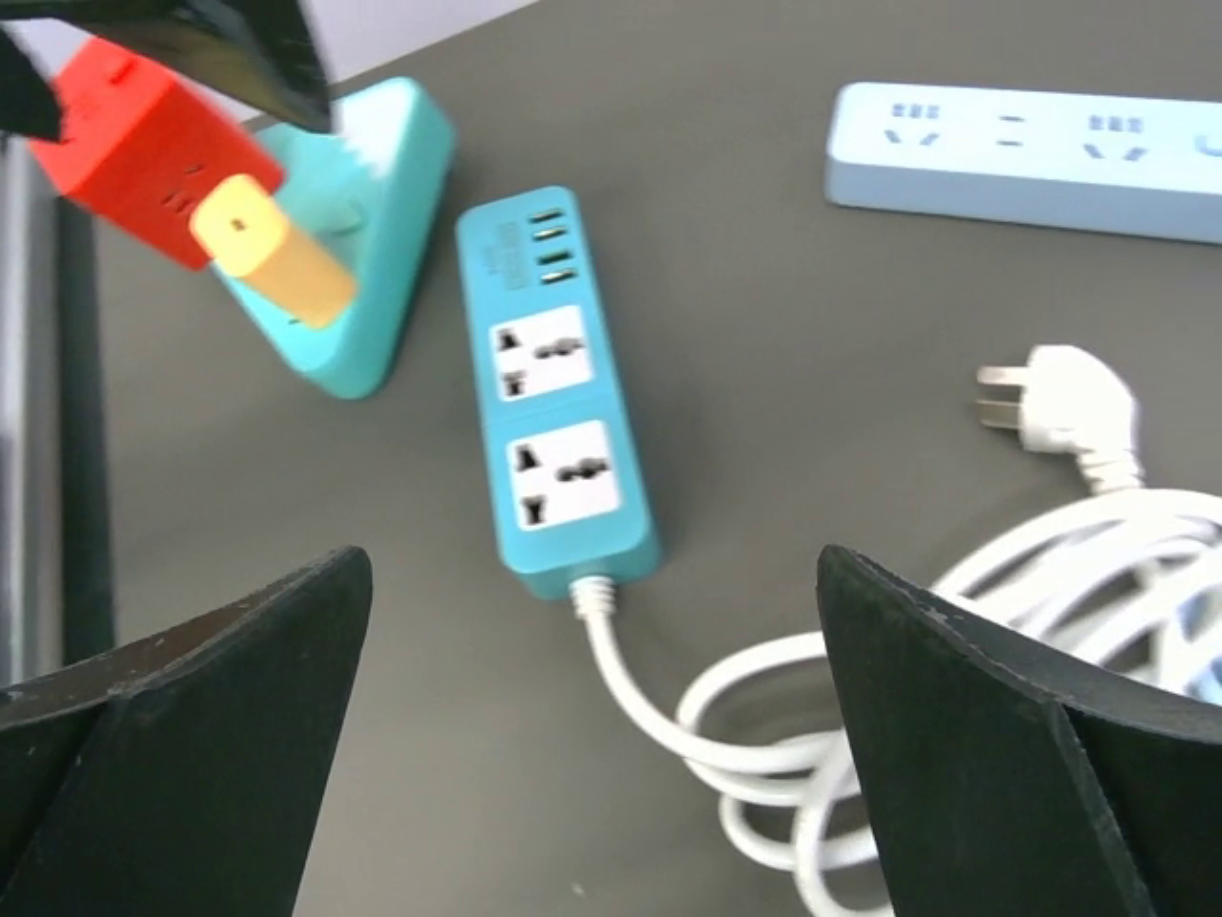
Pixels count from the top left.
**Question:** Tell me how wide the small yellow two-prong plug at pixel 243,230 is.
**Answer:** 1 in

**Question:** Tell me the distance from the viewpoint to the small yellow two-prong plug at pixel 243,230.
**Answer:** 10 in

